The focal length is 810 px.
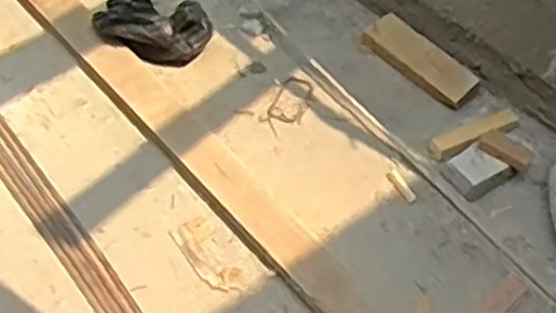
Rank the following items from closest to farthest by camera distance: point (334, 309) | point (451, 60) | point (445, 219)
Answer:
point (334, 309) < point (445, 219) < point (451, 60)

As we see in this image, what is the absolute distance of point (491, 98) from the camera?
2.056 m

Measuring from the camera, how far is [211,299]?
5.550 ft

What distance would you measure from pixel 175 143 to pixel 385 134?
513mm

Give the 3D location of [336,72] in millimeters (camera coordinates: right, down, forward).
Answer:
(154, -219, 2111)

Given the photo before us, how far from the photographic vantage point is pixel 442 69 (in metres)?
2.044

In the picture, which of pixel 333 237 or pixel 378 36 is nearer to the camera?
pixel 333 237

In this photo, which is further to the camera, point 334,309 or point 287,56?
point 287,56

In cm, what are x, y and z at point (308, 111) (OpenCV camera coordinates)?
(7.8, -11.3, 203.5)

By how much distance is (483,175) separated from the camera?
6.101 feet

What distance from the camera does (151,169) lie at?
1.909 metres

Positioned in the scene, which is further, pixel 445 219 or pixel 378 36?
pixel 378 36

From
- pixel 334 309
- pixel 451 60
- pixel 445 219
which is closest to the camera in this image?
pixel 334 309

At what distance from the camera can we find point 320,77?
2.100m

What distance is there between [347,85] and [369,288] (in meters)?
0.619

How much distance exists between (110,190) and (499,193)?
902mm

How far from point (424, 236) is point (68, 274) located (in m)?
0.770

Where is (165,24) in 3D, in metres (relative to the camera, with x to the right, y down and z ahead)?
(-0.284, -0.336, 2.075)

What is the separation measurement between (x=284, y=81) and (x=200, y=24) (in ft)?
0.933

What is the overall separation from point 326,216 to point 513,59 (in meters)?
0.601

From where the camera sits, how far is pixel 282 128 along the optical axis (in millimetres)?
2009

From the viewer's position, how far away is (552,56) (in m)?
1.855

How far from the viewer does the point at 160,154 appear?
1.930 meters
